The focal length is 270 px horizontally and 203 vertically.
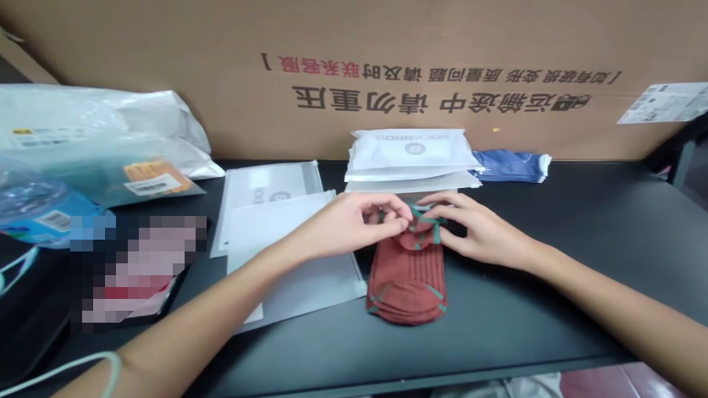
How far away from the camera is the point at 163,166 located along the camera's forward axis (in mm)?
412

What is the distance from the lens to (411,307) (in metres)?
0.278

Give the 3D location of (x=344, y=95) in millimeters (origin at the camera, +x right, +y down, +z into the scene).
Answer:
(-15, -194, 365)

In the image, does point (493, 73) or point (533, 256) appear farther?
point (493, 73)

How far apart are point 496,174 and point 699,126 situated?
16.30 inches

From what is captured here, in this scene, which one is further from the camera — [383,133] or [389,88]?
[383,133]

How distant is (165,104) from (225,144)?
119mm

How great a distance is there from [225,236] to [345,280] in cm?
17.5

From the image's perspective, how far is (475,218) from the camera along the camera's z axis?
298 millimetres

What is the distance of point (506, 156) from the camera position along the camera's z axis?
452 mm

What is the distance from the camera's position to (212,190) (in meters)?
0.469

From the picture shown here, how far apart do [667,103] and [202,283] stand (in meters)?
0.773

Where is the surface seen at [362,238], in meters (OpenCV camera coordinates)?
(0.011, 0.050, 0.277)

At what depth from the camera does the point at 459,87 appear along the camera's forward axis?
0.331 m

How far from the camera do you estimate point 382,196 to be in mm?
308

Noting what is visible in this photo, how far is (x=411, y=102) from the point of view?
1.169ft

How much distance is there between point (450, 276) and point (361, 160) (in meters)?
0.233

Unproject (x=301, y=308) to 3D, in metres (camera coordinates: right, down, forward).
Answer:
(-0.050, 0.148, 0.320)

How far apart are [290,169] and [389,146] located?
0.196 m

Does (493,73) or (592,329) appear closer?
(592,329)

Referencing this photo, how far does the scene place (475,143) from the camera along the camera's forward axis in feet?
1.490
